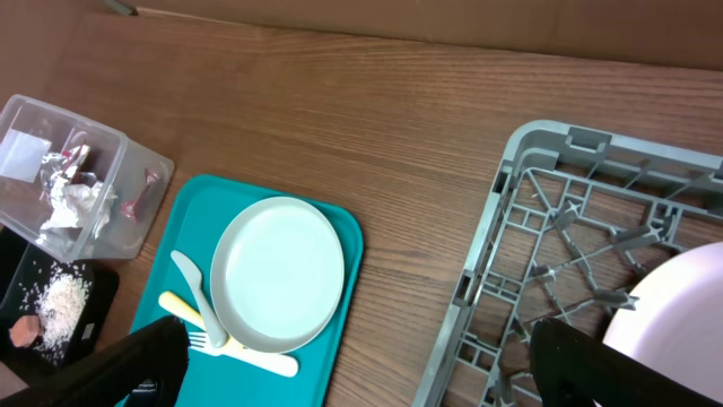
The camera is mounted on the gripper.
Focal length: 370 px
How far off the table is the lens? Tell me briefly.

The camera is at 16.0 inches.

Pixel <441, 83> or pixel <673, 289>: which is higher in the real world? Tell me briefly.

It's pixel <673, 289>.

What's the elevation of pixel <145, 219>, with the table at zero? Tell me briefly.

Its height is 0.7 inches.

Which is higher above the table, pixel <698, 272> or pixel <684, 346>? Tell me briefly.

Pixel <698, 272> is higher.

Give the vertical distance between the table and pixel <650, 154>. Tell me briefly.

Its height is 3.8 inches.

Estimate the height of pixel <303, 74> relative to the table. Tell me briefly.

It's 0.0 inches up.

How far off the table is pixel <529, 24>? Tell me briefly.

It's 1.8 inches up.

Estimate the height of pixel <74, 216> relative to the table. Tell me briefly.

It's 2.3 inches up.

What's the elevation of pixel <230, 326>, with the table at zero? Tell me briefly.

Its height is 0.8 inches.

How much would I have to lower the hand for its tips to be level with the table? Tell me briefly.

I'd estimate 12.3 inches.

